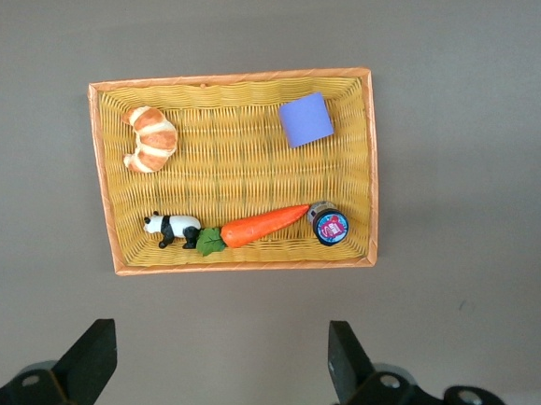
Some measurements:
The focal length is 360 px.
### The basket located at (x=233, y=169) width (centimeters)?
It measures about 27.7 cm.

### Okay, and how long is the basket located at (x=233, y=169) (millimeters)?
Estimated 396 mm.

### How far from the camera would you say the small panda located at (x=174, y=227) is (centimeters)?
Approximately 56.4 cm.

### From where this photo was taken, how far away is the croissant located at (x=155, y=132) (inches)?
Its depth is about 20.6 in.

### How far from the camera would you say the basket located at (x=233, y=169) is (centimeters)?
That's 57.6 cm.

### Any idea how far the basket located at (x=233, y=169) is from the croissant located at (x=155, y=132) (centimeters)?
It comes to 13.2 cm.

